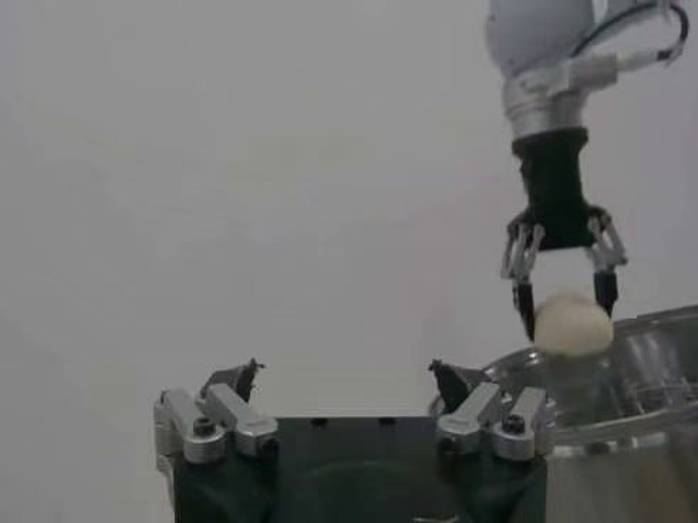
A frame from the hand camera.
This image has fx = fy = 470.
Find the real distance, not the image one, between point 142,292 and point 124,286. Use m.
0.025 m
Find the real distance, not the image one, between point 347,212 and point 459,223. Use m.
0.174 m
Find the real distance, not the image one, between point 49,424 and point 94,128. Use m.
0.386 m
